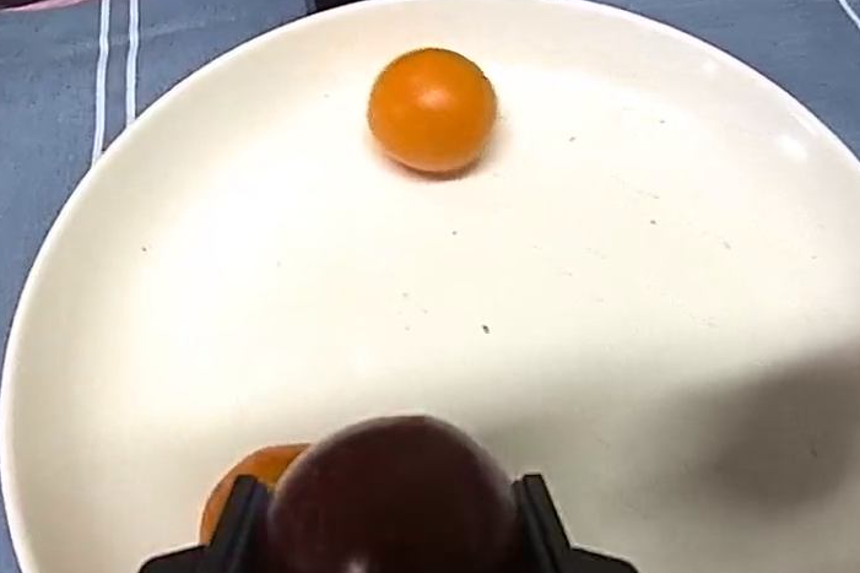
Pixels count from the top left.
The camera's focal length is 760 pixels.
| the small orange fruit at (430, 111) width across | 1.4 inches |
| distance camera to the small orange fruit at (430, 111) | 8.3 inches |
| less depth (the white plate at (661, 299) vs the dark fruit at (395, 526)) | The dark fruit |
